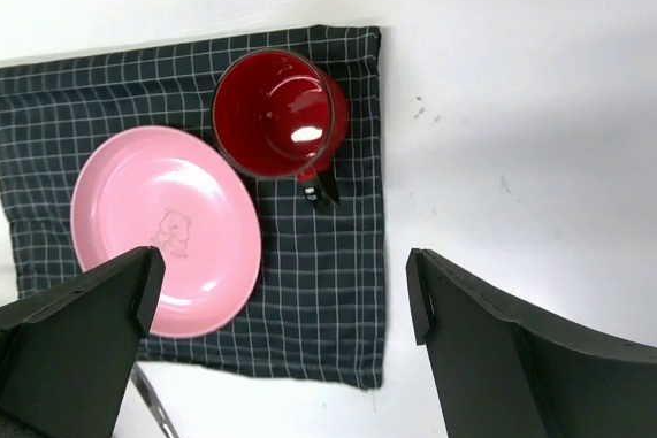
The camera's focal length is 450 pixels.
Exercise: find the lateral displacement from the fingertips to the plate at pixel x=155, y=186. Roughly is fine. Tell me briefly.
5 in to the left, more or less.
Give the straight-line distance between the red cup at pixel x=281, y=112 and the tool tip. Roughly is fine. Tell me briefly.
Approximately 10 in.
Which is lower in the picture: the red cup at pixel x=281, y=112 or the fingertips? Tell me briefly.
The fingertips are lower in the picture.
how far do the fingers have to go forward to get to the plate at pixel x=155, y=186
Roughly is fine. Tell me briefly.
8 in ahead.
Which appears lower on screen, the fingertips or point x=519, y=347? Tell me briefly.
In the image, point x=519, y=347 appears lower than the fingertips.
